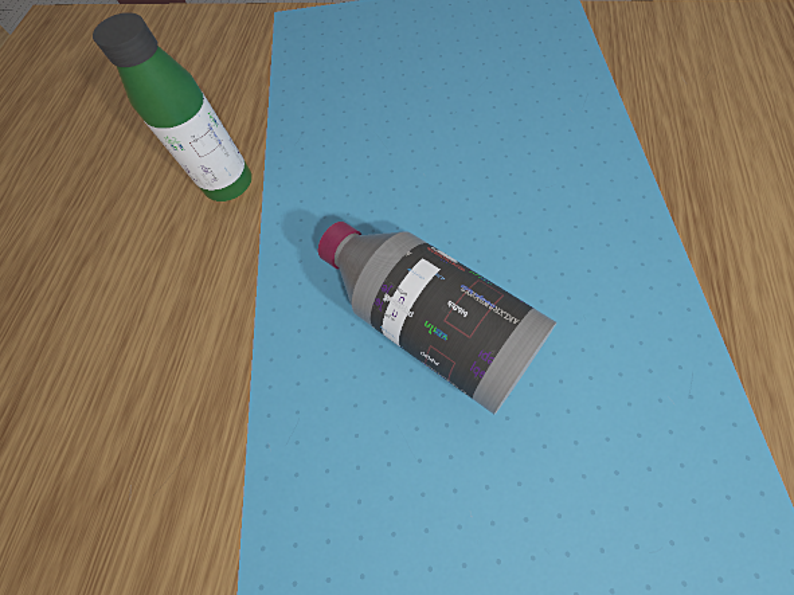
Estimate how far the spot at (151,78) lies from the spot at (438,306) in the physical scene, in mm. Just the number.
227
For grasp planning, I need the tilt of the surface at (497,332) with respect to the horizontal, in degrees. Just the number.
4
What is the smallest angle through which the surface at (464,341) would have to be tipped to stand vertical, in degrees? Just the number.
60
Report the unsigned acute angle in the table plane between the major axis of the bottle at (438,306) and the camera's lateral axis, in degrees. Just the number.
39
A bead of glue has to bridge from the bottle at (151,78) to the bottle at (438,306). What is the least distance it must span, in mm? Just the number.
118
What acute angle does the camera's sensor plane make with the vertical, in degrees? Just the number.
63
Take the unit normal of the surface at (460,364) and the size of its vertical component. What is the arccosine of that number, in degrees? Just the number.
53
